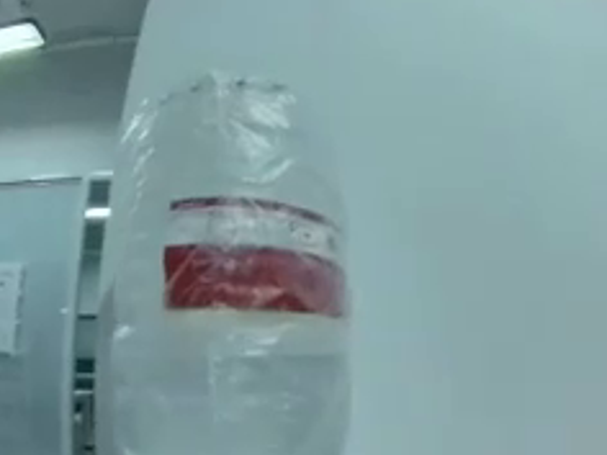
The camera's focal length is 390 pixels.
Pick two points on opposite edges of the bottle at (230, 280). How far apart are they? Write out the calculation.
Real size ~ 21.1 cm
Edges: (113, 287), (344, 275)
Size in the image = sqrt((344 - 113)**2 + (287 - 275)**2) = 231 px
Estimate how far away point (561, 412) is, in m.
0.565
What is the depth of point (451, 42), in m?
0.703
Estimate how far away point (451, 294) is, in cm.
59.2
